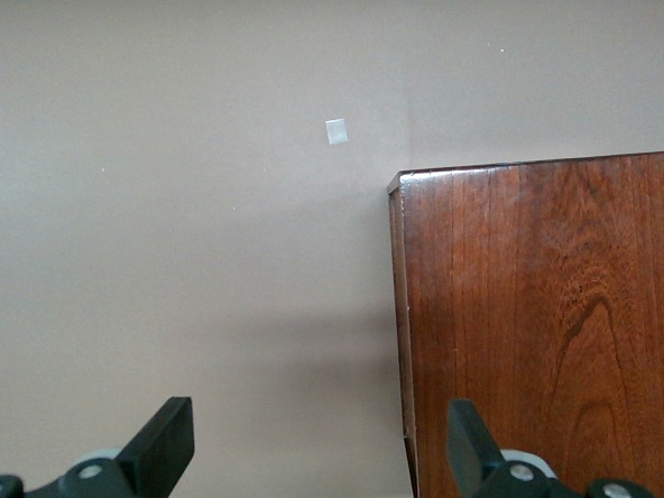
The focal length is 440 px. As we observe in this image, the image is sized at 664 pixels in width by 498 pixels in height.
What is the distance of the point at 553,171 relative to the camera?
342 millimetres

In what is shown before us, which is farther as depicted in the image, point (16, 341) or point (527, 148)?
point (16, 341)

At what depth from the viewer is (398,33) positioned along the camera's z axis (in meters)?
0.540

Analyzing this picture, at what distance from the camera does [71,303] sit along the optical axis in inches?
23.49

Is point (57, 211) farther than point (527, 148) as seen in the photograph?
Yes

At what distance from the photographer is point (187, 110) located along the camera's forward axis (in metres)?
0.565

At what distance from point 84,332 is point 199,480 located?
0.259 m

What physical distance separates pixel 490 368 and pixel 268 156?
0.368 m

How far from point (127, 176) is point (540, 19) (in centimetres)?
56.1

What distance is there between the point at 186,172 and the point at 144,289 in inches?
6.64

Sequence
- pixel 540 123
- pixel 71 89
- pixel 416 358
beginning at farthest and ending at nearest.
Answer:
pixel 71 89 > pixel 540 123 > pixel 416 358

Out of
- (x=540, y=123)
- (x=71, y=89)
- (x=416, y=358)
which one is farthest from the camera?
(x=71, y=89)

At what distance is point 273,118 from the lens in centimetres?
55.9

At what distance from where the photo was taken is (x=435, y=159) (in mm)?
550

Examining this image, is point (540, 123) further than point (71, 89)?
No

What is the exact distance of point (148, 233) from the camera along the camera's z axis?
58.2cm

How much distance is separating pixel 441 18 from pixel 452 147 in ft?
0.522

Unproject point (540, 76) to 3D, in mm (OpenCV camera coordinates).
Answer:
(259, -214, 533)

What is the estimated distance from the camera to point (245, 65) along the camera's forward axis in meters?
0.556

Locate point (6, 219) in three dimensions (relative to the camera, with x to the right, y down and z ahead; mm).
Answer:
(-440, -40, 594)

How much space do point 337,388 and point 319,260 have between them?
0.174 m

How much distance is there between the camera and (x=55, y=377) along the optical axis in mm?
607

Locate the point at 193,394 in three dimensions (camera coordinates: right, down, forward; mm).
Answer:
(-189, 199, 595)
